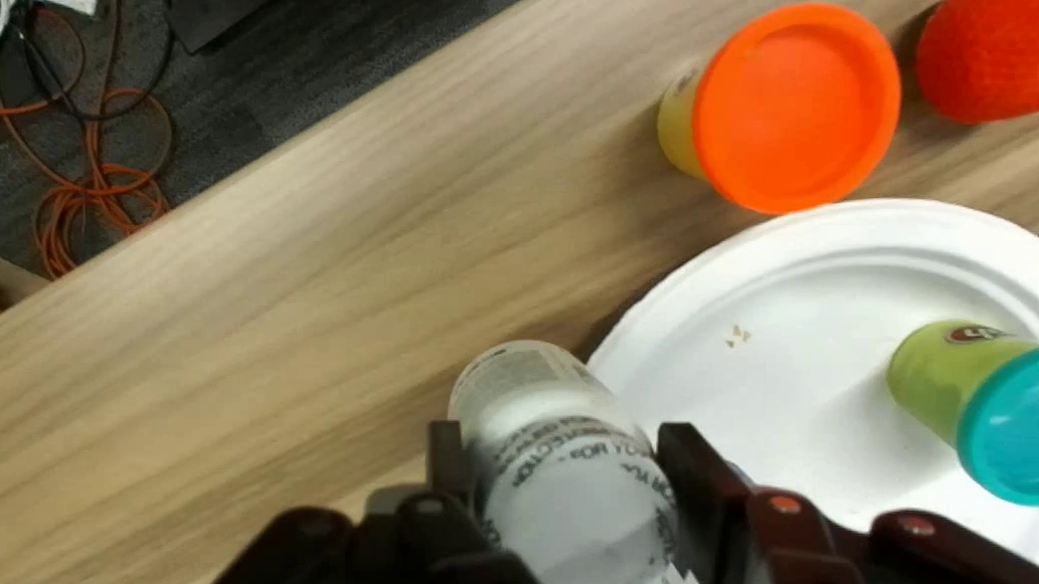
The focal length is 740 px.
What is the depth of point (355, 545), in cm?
12.1
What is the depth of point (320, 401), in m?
0.27
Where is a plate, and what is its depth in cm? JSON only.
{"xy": [749, 350], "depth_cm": 26.3}
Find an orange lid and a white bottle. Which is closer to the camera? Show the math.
Orange lid: at (799, 86), depth ≈ 19.0 cm
White bottle: at (574, 489), depth ≈ 14.1 cm
Comparison: 14.1 < 19.0
Closer: white bottle
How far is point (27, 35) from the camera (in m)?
1.19
